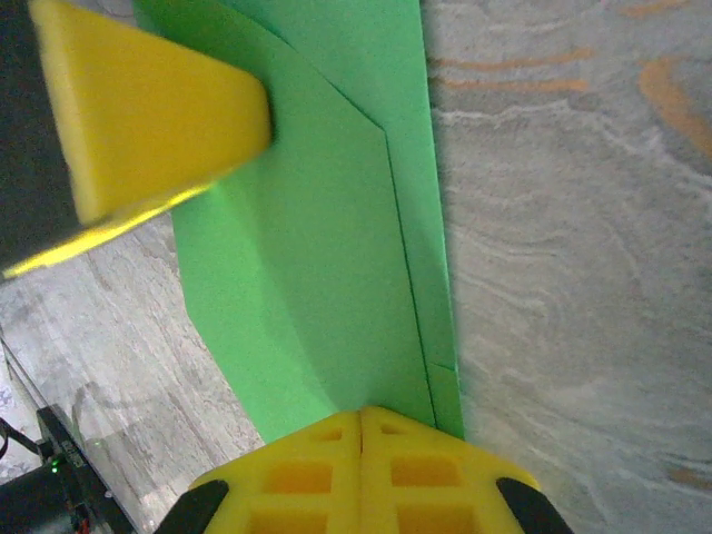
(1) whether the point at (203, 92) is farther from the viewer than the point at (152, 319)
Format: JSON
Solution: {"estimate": false}
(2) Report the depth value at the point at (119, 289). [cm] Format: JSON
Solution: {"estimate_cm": 19.0}
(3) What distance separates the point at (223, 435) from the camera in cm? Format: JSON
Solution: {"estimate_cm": 15.0}
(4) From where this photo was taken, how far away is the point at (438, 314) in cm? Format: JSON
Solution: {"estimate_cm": 7.4}
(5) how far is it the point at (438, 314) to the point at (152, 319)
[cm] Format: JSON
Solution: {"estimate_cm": 13.5}
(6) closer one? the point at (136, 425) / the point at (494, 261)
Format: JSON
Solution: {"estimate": "point at (494, 261)"}
